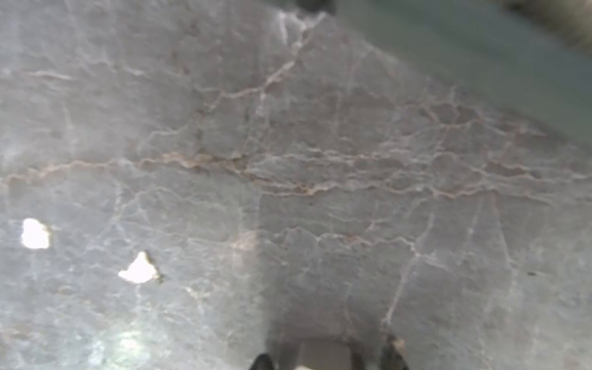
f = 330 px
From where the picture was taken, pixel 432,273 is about 84 mm away.
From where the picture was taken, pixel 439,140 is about 74 mm away.
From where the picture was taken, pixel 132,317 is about 102 mm away.
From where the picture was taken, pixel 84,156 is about 89 mm away.
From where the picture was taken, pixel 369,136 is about 77 mm away.
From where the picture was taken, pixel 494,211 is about 77 mm away.
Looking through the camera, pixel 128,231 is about 94 mm away.
